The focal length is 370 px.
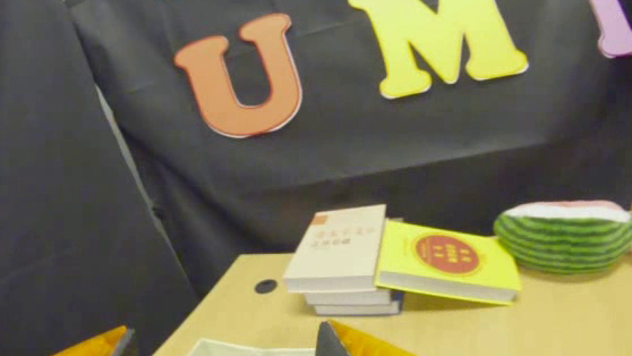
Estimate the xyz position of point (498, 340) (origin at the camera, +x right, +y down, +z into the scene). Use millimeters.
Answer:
(313, 283, 492)

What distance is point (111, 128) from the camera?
1.036 meters

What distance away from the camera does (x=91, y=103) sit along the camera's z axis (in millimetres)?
958

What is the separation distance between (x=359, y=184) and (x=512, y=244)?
1.398 ft

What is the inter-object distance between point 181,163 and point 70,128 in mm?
359

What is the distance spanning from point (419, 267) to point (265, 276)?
1.287ft

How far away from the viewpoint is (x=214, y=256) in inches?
45.63

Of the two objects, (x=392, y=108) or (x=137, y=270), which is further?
(x=137, y=270)

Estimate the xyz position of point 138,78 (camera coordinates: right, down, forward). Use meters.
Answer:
(-0.508, -0.346, 0.974)

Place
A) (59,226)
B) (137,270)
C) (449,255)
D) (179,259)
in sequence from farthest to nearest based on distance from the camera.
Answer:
(179,259)
(137,270)
(59,226)
(449,255)

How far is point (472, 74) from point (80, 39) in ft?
3.767

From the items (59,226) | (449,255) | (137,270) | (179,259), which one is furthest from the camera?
(179,259)

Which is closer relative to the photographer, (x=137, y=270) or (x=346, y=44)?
(x=346, y=44)

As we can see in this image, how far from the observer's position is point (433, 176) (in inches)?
35.06

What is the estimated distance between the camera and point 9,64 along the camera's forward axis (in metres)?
0.738

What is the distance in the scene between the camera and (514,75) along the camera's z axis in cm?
76.4

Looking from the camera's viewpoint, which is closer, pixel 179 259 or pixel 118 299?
pixel 118 299

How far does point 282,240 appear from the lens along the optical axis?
106.6 cm

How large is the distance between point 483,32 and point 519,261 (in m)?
0.569

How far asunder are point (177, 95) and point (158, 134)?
5.70 inches

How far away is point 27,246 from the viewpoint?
29.43 inches

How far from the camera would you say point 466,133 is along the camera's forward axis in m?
0.842

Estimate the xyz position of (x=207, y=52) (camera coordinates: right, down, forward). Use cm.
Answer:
(-27.6, -39.4, 92.6)
